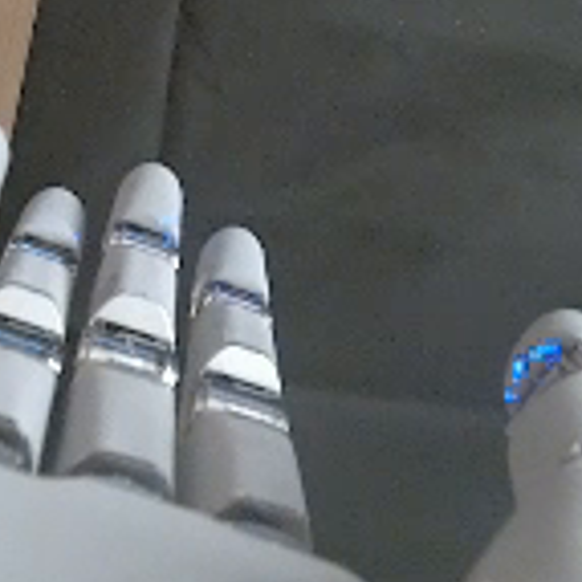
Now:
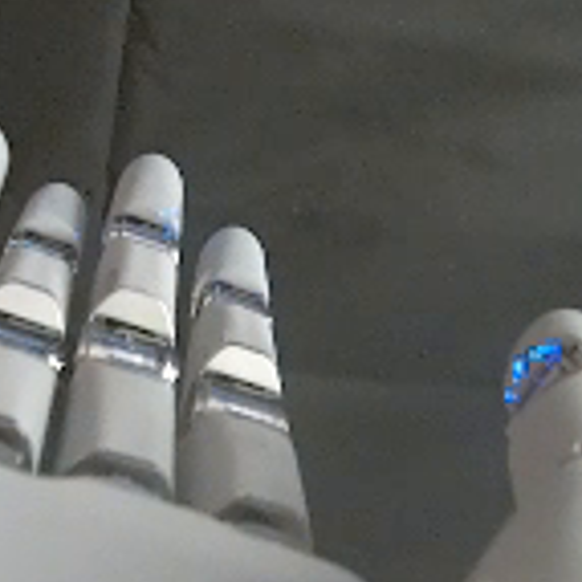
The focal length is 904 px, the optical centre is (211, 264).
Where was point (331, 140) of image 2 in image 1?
[388, 148]
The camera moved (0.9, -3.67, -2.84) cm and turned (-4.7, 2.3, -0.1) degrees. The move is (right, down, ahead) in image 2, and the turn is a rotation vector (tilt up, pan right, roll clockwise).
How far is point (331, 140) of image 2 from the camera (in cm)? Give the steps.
Same point in image 1: (388, 148)
Lens distortion: small, but non-square pixels can throw off triangulation
Depth ≈ 57.4 cm
